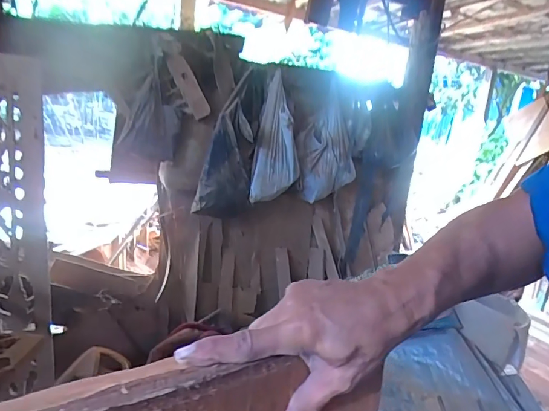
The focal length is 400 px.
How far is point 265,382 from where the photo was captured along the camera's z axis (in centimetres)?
28.6

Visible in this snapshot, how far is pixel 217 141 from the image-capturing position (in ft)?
4.043

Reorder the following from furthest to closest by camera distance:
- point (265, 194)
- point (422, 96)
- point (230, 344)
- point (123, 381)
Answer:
point (422, 96), point (265, 194), point (230, 344), point (123, 381)

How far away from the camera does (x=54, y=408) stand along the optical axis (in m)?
0.219

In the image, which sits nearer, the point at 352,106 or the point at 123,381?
the point at 123,381

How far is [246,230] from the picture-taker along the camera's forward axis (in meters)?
1.504

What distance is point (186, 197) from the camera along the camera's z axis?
129.0cm

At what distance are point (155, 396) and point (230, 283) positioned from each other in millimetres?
1307

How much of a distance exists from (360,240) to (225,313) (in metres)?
0.710

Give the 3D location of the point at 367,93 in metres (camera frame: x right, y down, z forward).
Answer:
(0.415, -0.498, 1.784)

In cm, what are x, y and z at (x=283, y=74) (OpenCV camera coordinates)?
(3.4, -50.7, 154.9)

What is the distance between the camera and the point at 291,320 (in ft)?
0.936

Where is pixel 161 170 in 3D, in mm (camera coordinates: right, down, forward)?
(-342, -106, 1220)

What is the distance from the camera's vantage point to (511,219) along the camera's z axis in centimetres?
37.1

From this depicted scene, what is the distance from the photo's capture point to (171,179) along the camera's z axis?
1.242 meters

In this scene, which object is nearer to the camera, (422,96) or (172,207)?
(172,207)

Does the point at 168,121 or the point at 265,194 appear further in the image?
the point at 265,194

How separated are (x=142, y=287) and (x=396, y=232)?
112.6 centimetres

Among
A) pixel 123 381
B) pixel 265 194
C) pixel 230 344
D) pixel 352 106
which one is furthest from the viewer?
pixel 352 106

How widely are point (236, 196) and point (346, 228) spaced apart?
633mm

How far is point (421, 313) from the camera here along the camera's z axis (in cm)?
30.4

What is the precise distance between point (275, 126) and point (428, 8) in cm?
103.4

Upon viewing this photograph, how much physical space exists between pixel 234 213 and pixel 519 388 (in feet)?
3.537
